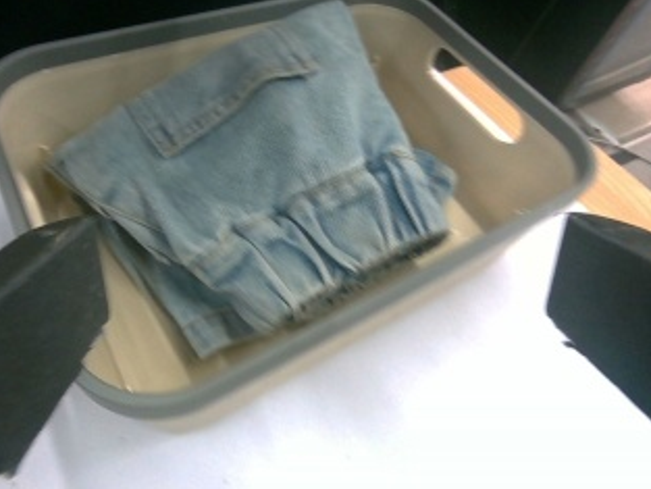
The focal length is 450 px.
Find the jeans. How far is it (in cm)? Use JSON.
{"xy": [269, 192], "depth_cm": 22.6}
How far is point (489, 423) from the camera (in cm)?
23.8
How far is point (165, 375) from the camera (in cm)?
23.1
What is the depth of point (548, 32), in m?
1.231
